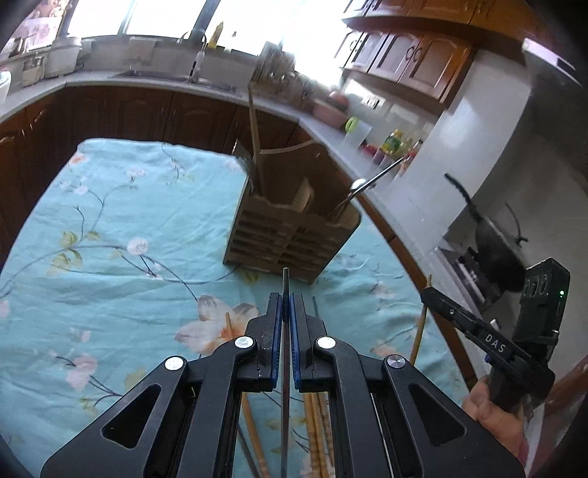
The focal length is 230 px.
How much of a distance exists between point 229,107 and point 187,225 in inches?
38.68

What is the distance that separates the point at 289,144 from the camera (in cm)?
125.0

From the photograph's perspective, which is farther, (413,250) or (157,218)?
(413,250)

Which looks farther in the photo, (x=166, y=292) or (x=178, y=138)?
(x=178, y=138)

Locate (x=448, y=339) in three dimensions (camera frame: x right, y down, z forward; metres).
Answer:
(0.379, 0.225, 0.382)

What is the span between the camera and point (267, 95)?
134.6 cm

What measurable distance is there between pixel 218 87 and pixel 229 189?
3.576ft

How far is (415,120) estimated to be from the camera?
104.2 cm

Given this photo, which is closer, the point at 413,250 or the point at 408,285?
the point at 408,285

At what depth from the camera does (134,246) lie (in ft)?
0.84

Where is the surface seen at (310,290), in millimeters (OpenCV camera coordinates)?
(42, 75, 337)

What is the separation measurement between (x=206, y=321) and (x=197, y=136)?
1148mm

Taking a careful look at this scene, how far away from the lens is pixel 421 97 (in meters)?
0.80

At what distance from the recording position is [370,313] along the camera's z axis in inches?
13.77

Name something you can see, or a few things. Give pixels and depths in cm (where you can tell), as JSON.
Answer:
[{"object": "wooden utensil holder", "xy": [290, 235], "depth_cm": 27.9}, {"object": "teal floral cloth", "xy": [121, 235], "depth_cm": 25.7}, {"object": "grey counter", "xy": [146, 79], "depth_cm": 82.7}, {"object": "black wok", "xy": [495, 250]}, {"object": "thin metal chopstick", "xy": [284, 283], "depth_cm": 13.4}]

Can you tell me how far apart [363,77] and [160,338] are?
5.757ft

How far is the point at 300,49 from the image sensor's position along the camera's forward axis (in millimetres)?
1365

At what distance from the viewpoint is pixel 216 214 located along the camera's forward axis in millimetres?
372
